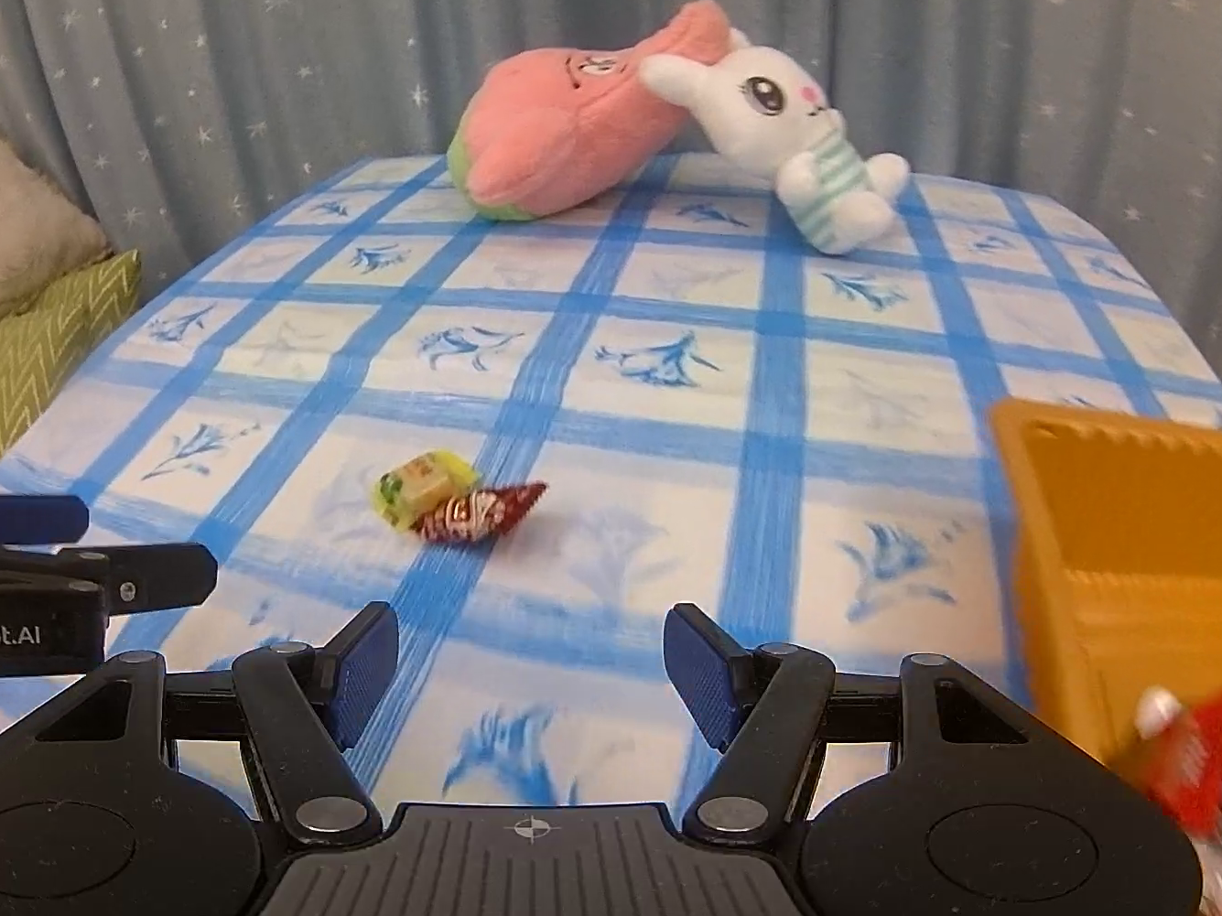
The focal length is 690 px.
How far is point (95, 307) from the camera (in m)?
0.808
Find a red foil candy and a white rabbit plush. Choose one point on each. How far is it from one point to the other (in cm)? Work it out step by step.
Red foil candy: pixel (479, 515), depth ≈ 25.4 cm
White rabbit plush: pixel (763, 114), depth ≈ 36.4 cm
Difference across the image ≈ 28.0 cm
Depth difference = 36.4 - 25.4 = 11.0 cm
Straight-line distance = √(difference across the image² + depth difference²) = √(28.0² + 11.0²) = 30.1 cm
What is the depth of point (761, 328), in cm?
35.9
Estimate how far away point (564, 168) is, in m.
0.441
